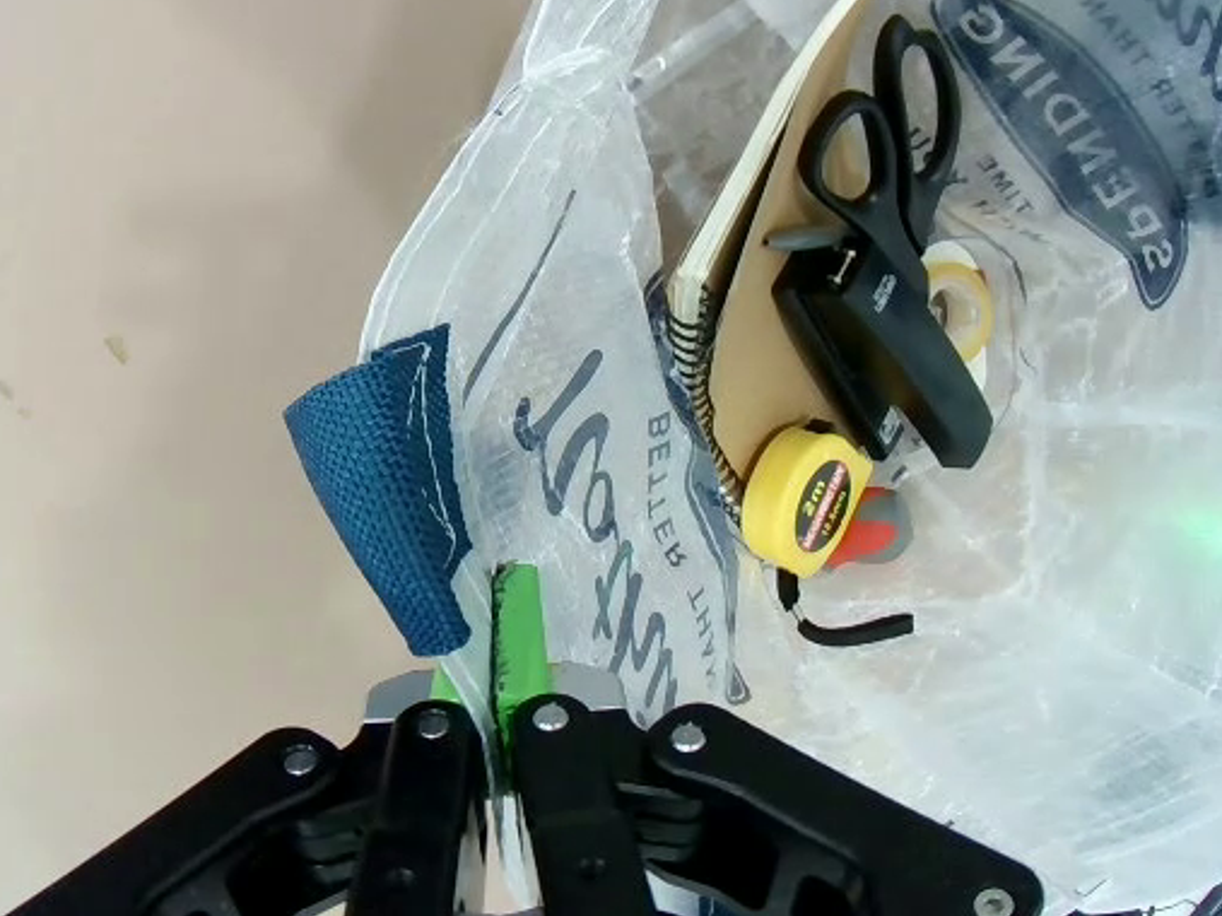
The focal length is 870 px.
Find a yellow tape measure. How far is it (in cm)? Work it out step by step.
Location: (811, 476)
Edges: (769, 561), (833, 431)
Size in pixels = sqrt((833 - 769)**2 + (561 - 431)**2) = 145 px
True size ~ 3.6 cm
Distance from the camera = focal length * true size / size in pixels = 870 * 3.6 / 145 = 21.6 cm
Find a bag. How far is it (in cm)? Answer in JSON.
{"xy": [1136, 85], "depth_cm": 14.9}
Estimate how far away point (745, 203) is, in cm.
16.5
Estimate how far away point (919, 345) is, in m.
0.193
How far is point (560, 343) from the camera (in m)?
0.140
